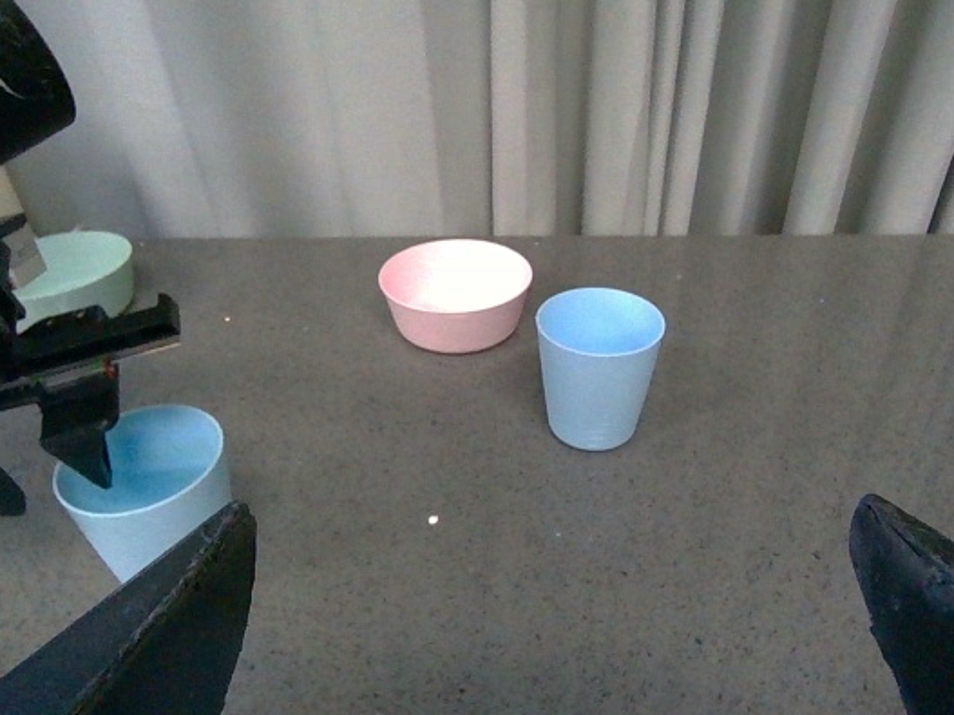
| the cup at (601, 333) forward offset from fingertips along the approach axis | 34.6 cm. |
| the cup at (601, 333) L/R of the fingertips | Right. |
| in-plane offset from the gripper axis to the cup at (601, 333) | 6.4 cm to the right, 15.7 cm down. |
